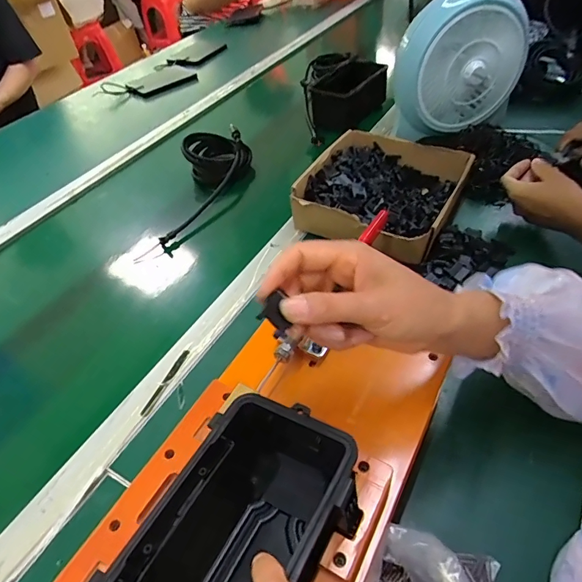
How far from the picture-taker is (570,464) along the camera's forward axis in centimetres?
39.7

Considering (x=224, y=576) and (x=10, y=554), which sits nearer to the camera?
(x=224, y=576)

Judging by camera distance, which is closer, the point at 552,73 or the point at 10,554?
the point at 10,554

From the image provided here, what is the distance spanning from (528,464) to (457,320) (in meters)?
0.218

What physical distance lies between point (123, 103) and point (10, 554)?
0.997 m

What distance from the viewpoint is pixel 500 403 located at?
1.386 ft

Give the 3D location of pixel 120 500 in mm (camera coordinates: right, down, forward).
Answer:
(-120, 148, 303)

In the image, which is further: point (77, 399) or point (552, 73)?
point (77, 399)

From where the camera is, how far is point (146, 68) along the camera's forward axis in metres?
1.203

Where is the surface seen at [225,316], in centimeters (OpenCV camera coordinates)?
(-8.4, 3.3, 55.0)

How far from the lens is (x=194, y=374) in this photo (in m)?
0.496

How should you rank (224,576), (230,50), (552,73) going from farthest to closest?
(230,50) > (552,73) > (224,576)

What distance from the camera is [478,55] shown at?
698 mm

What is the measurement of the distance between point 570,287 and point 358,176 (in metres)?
0.366

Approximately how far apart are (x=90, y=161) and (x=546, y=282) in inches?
39.93

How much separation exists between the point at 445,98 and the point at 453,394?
531 millimetres

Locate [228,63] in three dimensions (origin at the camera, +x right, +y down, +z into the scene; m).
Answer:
(-0.188, -0.683, 1.292)

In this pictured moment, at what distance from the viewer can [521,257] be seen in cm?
57.1

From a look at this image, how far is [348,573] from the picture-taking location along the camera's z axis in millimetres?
264

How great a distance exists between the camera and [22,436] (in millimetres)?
1268

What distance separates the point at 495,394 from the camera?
0.422 metres

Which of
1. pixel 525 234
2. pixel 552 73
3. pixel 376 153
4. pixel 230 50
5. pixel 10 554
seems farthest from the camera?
pixel 230 50

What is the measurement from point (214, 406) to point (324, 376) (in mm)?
106
